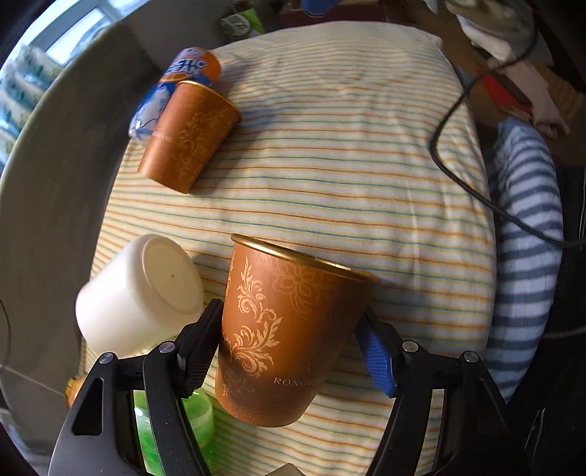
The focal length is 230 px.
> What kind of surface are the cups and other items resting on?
They are resting on a pale fabric surface with thin coloured stripes.
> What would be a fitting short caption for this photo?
Gripper around a copper-coloured cup
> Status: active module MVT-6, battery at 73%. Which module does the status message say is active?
MVT-6
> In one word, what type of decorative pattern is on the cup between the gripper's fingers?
Floral
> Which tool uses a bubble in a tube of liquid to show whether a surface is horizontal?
A spirit level
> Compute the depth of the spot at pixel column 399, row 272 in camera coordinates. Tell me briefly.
About 12.0 centimeters from the camera.
